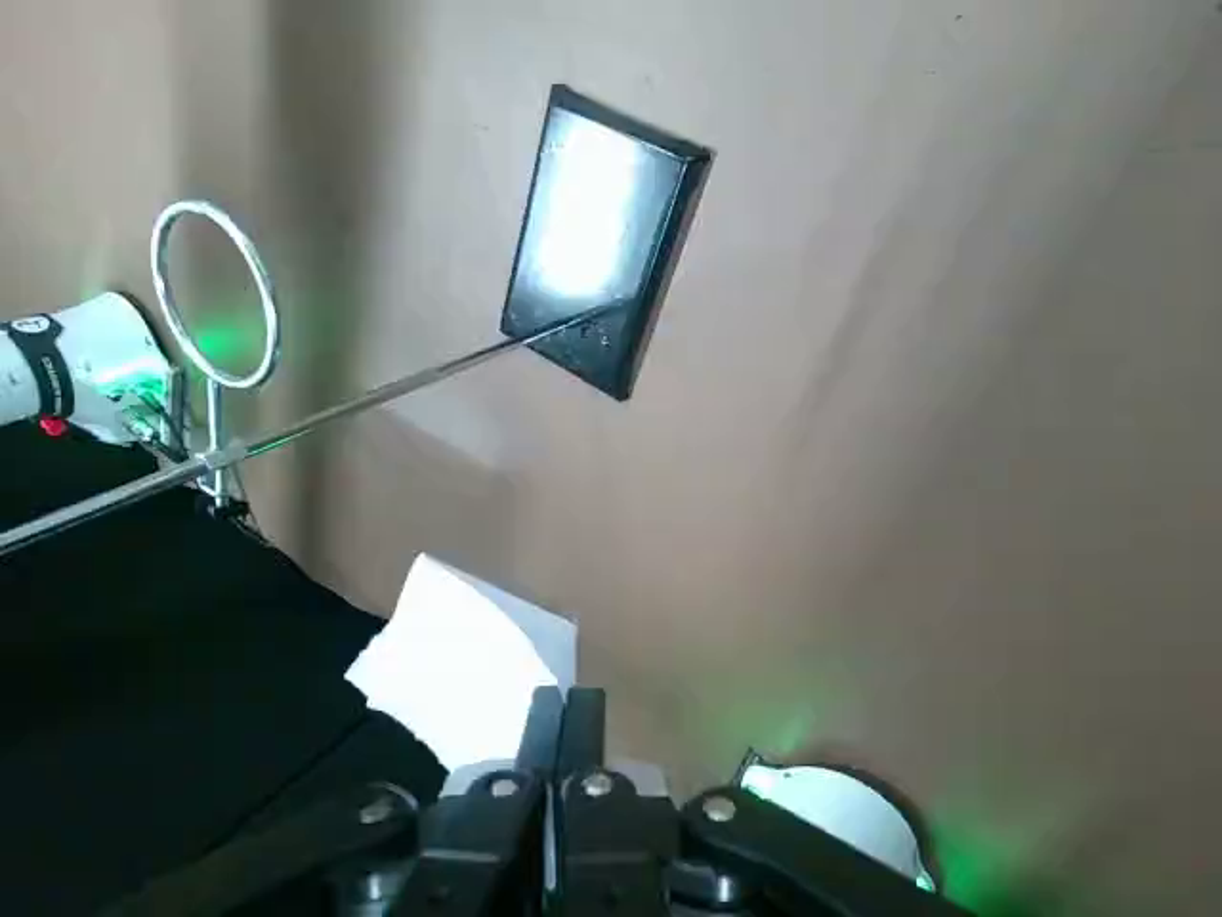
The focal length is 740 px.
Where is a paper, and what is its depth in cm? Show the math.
Position in the image: (455, 667)
Opposite edges: (422, 740), (511, 594)
Size in the image = sqrt((511 - 422)^2 + (740 - 594)^2) = 171 px
Real size ≈ 4.0 cm
Depth = focal length * real size / size in the image = 740 * 4.0 / 171 = 17.3 cm
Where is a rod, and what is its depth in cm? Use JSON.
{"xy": [214, 459], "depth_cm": 35.8}
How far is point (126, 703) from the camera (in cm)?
83.2
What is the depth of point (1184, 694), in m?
0.487
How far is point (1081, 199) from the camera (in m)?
0.410
